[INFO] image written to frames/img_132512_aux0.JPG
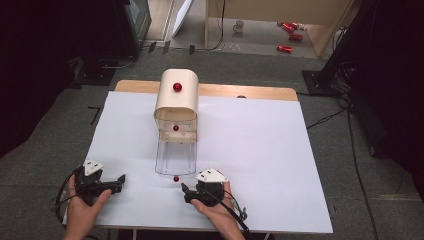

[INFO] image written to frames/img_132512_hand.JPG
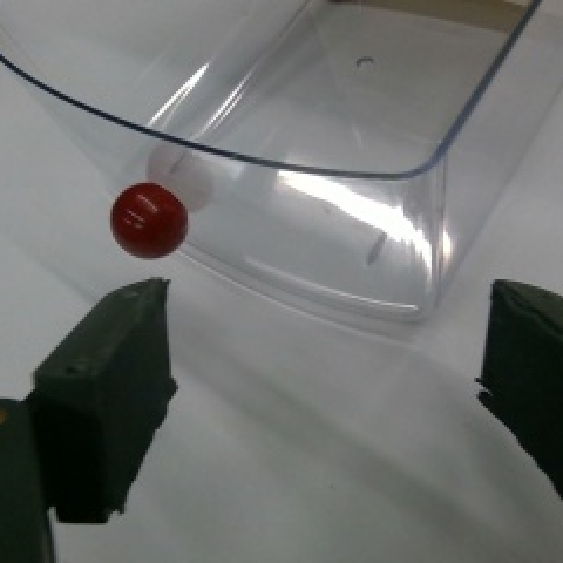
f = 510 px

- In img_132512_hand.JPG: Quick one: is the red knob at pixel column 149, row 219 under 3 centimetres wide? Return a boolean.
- true
